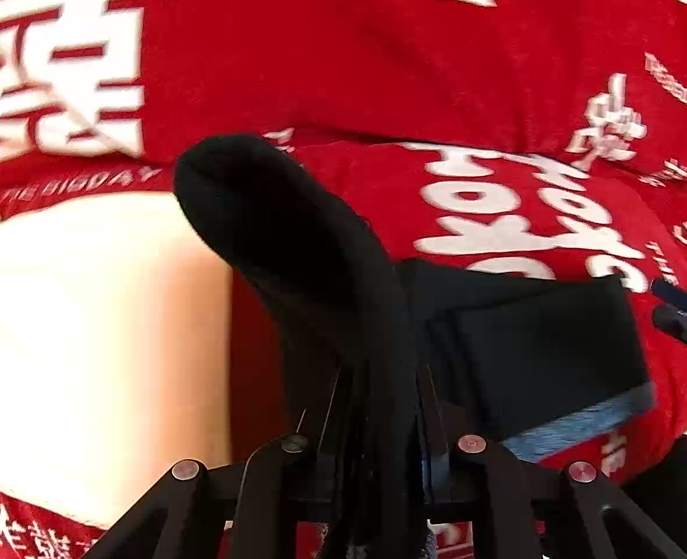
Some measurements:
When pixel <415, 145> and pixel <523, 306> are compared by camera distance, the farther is pixel <415, 145>.
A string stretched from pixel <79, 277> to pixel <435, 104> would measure 473 mm.
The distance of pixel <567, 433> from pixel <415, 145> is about 416 mm.
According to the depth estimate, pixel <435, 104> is 421 mm from the camera.
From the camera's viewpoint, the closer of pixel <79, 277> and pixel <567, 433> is pixel <567, 433>.
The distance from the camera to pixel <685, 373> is 332 mm.
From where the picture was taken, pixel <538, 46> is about 369 mm away.
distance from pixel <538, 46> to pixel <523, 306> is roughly 374 mm
